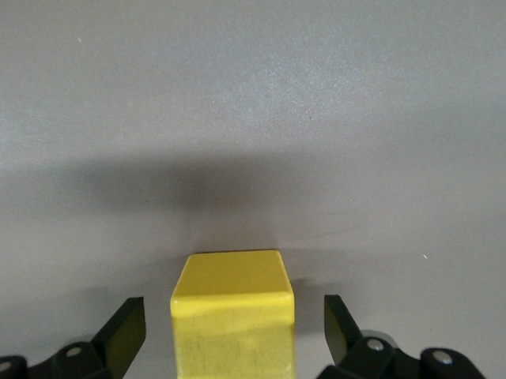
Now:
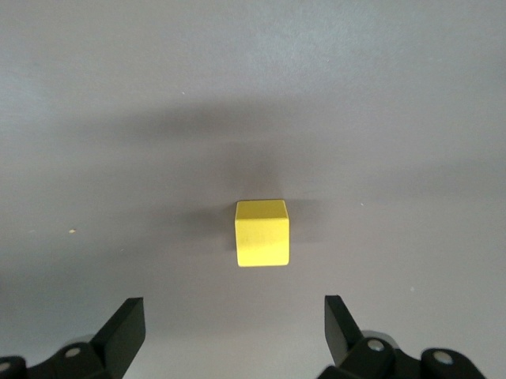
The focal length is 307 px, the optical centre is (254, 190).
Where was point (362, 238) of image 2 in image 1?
[426, 323]
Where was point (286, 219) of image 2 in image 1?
[286, 295]
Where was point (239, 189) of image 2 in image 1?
[191, 232]
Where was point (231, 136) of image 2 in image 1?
[171, 125]
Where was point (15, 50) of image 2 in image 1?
out of view
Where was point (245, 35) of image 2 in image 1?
out of view
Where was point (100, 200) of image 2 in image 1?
out of view
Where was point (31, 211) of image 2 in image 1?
out of view
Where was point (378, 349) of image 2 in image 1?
on the gripper
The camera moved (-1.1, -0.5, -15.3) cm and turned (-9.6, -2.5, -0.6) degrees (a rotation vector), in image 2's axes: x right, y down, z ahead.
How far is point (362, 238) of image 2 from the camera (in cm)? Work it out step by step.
Same point in image 1: (426, 323)
Lens distortion: small
Without the rotation = (426, 323) rotated by (9.6, 2.5, 0.6) degrees = (433, 270)
Shift in x = 433 - 362 = 71 px
Pixels from centre = 433 - 254 = 179 px
Depth = (focal length * move right - pixels from centre * move ahead) / shift = (307 * (-1.1) - 179 * (-15.3)) / 71 = (-337.7 - (-2738.7)) / 71 = 2401 / 71 = 33.8 cm
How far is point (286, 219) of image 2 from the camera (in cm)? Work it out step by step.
Same point in image 1: (286, 295)
Lens distortion: small
Without the rotation = (286, 295) rotated by (9.6, 2.5, 0.6) degrees = (297, 241)
Shift in y = 241 - 219 = 22 px
Pixels from centre = 241 - 190 = 51 px
Depth = (focal length * move down - pixels from centre * move ahead) / shift = (307 * (-0.5) - 51 * (-15.3)) / 22 = (-153.5 - (-780.3)) / 22 = 626.8 / 22 = 28.5 cm
